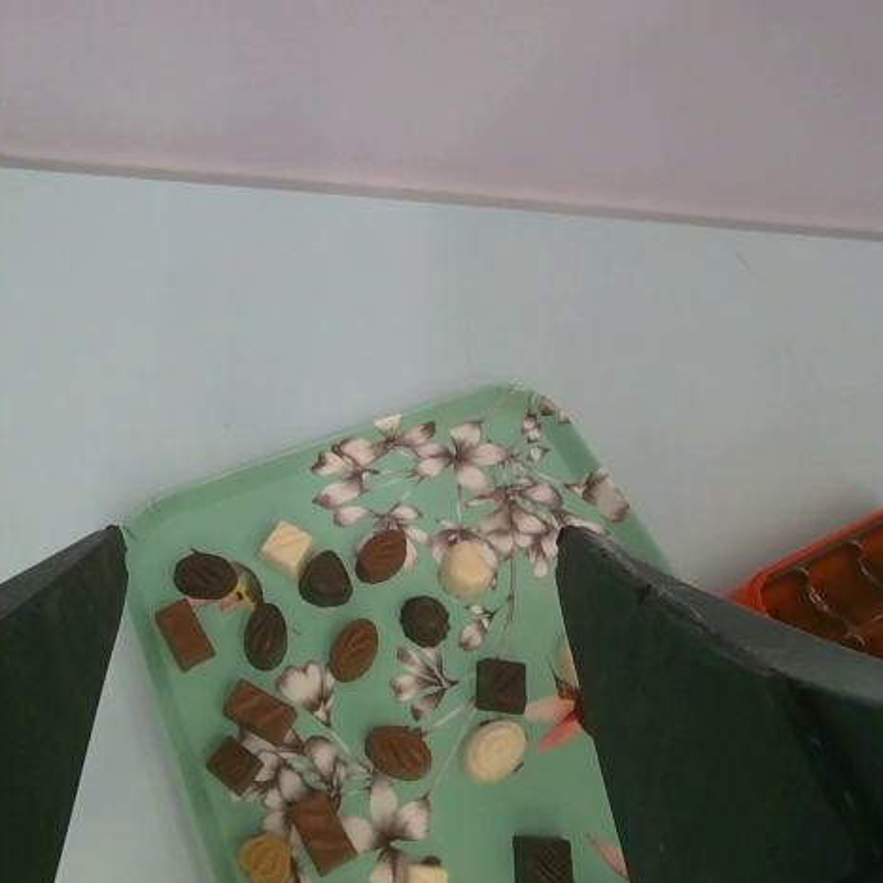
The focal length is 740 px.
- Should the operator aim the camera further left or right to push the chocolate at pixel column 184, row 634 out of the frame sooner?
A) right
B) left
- A
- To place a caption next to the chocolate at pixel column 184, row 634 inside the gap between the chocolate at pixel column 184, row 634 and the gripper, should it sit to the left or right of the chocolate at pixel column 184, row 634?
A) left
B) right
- B
